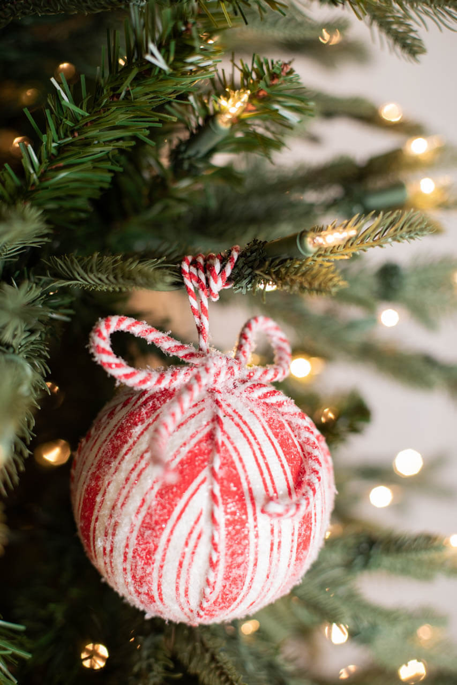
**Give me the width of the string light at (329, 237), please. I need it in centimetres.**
0.5 cm.

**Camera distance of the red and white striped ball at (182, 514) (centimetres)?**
20.3 cm.

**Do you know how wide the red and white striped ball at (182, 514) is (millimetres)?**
80 mm.

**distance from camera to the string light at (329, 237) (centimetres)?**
19.0 cm.

